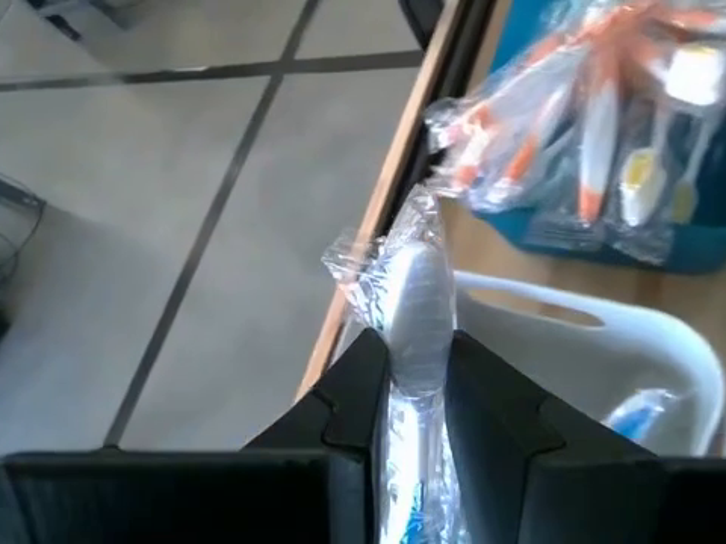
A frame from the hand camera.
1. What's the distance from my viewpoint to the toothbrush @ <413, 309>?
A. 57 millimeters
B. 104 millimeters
B
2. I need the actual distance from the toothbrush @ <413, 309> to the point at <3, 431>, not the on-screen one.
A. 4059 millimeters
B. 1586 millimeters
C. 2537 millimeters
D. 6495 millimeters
C
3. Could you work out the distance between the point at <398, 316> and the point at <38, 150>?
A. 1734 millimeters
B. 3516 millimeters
B
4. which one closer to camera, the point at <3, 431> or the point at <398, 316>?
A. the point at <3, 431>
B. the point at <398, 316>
B
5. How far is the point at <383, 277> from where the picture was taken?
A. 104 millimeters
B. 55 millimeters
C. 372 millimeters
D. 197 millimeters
A
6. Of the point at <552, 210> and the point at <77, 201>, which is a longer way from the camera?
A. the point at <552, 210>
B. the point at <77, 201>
B
